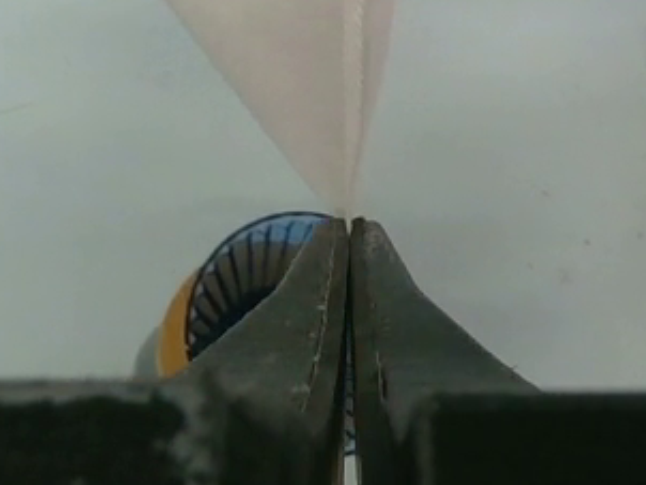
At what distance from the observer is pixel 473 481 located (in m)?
0.03

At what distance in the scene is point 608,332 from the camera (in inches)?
23.74

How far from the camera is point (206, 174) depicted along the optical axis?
1.780ft

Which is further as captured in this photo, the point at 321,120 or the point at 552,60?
the point at 552,60

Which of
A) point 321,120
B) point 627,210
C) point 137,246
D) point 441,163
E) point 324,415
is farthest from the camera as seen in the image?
point 627,210

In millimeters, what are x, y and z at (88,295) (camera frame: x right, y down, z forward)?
(-136, 30, 500)

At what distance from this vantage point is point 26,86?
52.3cm

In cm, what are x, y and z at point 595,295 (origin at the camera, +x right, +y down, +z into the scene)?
(19.8, 3.8, 60.8)

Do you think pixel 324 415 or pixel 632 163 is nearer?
pixel 324 415

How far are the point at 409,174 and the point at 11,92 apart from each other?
26.8 cm

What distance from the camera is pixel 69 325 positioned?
49.2 centimetres

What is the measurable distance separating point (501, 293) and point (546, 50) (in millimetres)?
215

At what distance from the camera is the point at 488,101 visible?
2.062ft

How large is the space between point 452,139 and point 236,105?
161mm

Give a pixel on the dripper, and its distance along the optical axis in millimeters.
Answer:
(236, 268), 350 millimeters

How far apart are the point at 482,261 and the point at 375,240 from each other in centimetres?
46.7

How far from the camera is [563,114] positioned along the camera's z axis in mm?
648

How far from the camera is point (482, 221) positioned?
1.959ft
